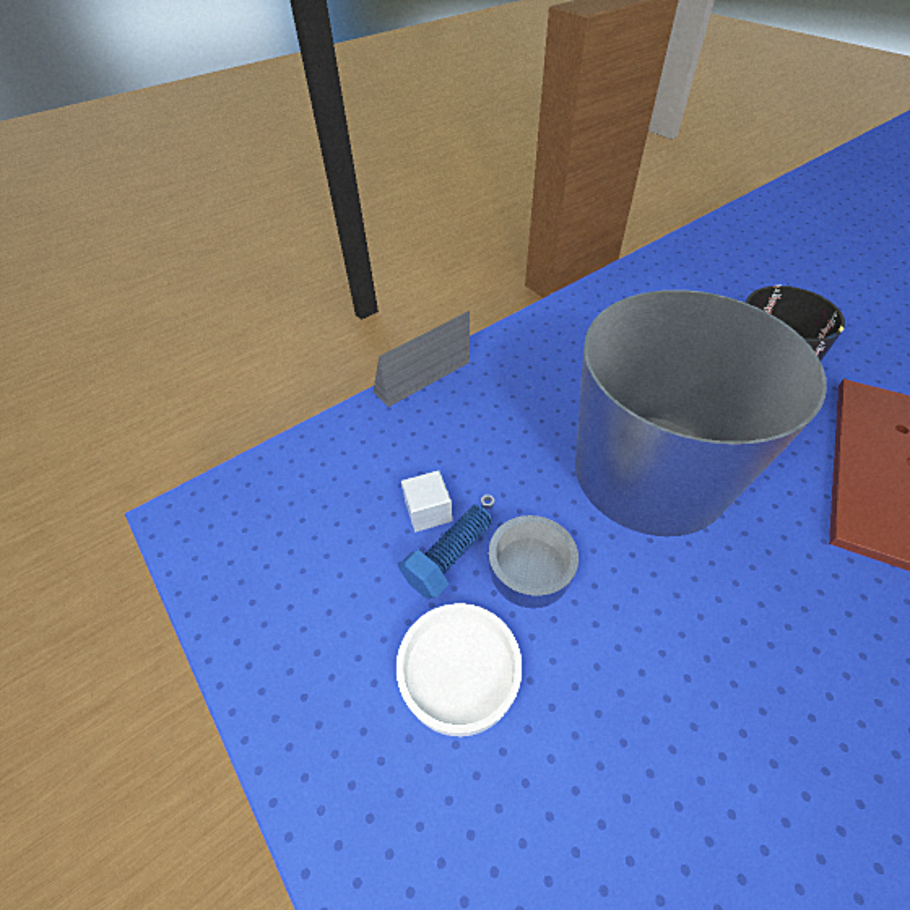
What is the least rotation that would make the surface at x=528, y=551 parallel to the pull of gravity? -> Around 90°
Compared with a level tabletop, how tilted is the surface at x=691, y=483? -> Around 84°
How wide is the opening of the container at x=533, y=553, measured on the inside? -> Around 5.0 cm
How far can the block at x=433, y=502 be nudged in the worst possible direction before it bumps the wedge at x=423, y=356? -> Around 10.4 cm
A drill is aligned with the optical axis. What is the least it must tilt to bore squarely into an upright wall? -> Around 51°
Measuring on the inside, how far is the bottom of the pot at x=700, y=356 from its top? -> Around 11.7 cm
